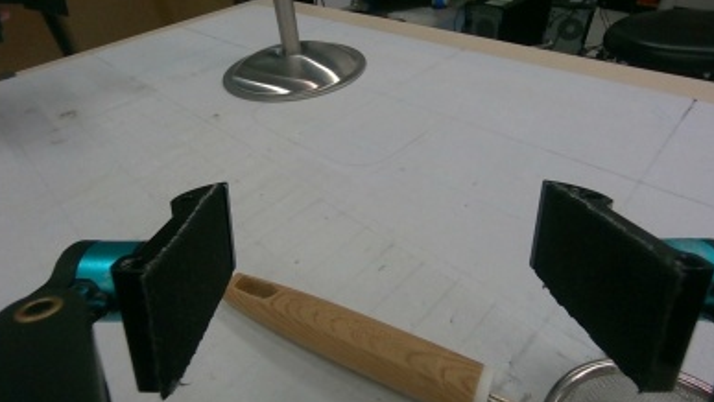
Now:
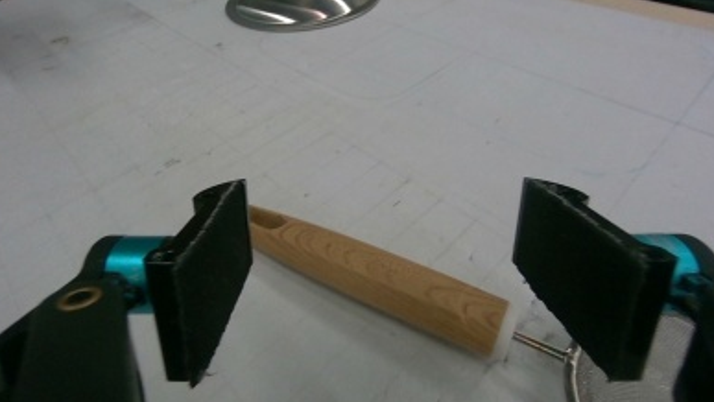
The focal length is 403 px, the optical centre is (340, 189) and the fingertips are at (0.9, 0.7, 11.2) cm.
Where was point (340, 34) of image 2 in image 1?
[328, 103]
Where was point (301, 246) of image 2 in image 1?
[291, 314]
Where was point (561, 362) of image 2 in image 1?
out of view
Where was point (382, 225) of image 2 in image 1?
[367, 291]
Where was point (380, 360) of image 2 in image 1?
out of view
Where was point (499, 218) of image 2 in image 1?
[477, 279]
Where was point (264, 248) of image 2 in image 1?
[256, 316]
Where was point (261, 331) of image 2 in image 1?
[253, 400]
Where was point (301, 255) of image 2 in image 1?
[291, 323]
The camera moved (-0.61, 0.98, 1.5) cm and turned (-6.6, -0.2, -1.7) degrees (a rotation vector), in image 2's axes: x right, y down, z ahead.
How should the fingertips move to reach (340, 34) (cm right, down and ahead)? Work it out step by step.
In image 1: (328, 103)
Lens distortion: small
Corrected for the turn = (328, 103) rotated by (6.6, 0.2, 1.7) degrees = (332, 53)
Shift in y = 53 − 34 = 19 px
Pixels from centre = 53 − 189 = -136 px
Depth = (focal length × move down − pixels from centre × move ahead) ÷ shift = (403 × 0.98 − (-136) × 1.5) ÷ 19 = (394.94 − (-204)) ÷ 19 = 598.94 ÷ 19 = 31.5 cm
Right of the camera = (x − centre x) × depth ÷ focal length = (340 − 340) × 31.5 ÷ 403 = 0.0 cm
Down from the camera = (y − centre y) × depth ÷ focal length = (34 − 189) × 31.5 ÷ 403 = -12.1 cm
From the fingertips = (right, down, depth) − fingertips = (0.0, -12.1, 31.5) − (0.9, 0.7, 11.2) = (-0.9, -12.8, 20.3) cm
Would the fingertips close on that exact spot? no
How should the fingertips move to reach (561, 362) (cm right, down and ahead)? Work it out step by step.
In image 1: out of view, so can't triangulate
Depth ≈ 13.1 cm
Right of the camera = (x − centre x) × depth ÷ focal length = (561 − 340) × 13.1 ÷ 403 = 7.2 cm
Down from the camera = (y − centre y) × depth ÷ focal length = (362 − 189) × 13.1 ÷ 403 = 5.6 cm
From the fingertips = (right, down, depth) − fingertips = (7.2, 5.6, 13.1) − (0.9, 0.7, 11.2) = (6.3, 4.9, 1.9) cm
Would the fingertips close on that exact spot? no
